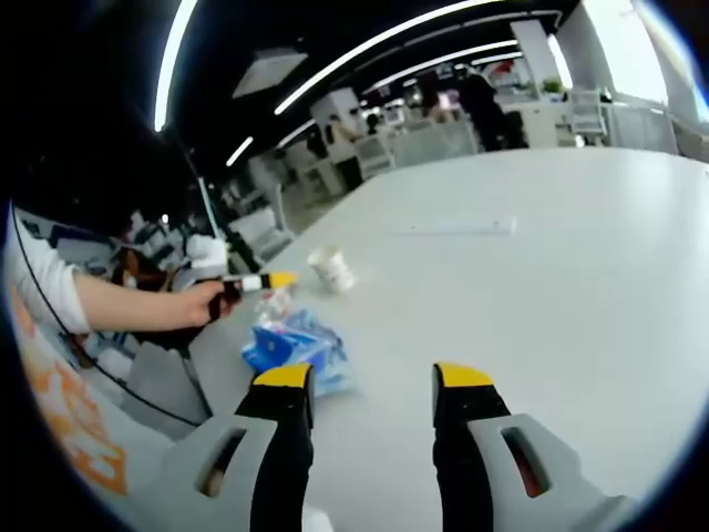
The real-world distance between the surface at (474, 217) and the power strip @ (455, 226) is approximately 5.0 cm.
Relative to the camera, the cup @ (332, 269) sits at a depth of 42.8 cm.
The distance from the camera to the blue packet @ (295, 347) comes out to 28.5 cm.
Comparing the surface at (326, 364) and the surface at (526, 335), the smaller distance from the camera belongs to the surface at (526, 335).
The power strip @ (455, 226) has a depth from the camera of 47.6 cm.
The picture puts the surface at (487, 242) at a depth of 39.0 cm.
